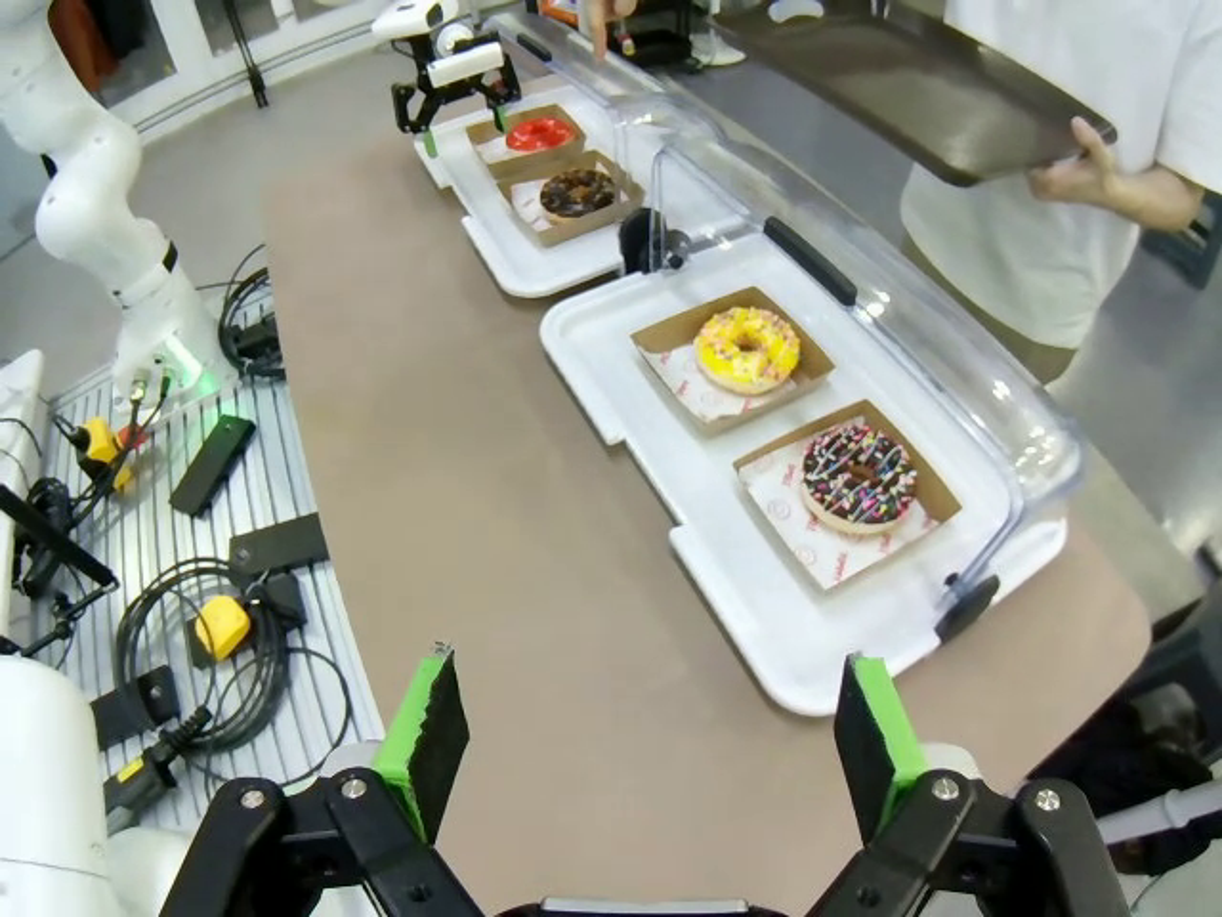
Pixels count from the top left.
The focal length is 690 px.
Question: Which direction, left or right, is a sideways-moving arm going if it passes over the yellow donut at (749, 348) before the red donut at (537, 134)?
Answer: left

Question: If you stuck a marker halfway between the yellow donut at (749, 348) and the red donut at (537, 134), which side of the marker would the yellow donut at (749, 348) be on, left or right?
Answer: right

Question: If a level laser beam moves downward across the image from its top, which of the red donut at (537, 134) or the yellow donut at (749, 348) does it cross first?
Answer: the red donut

